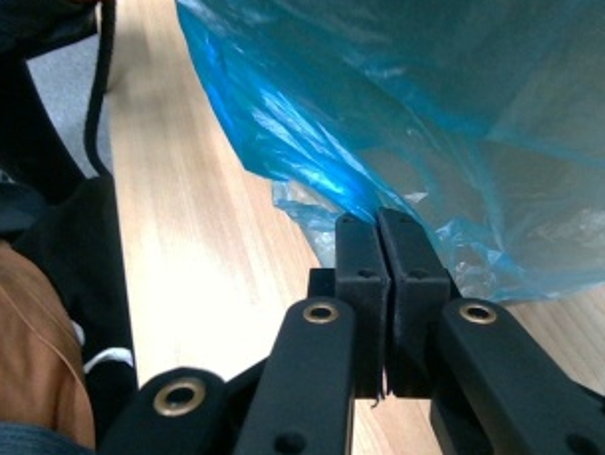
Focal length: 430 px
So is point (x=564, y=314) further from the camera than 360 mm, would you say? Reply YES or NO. NO
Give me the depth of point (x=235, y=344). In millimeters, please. about 239 mm
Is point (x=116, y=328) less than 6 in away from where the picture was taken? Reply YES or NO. NO
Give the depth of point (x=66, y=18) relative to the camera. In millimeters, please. about 334 mm
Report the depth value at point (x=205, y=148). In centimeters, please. about 32.3 cm
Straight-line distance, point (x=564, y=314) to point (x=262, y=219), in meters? about 0.177 m
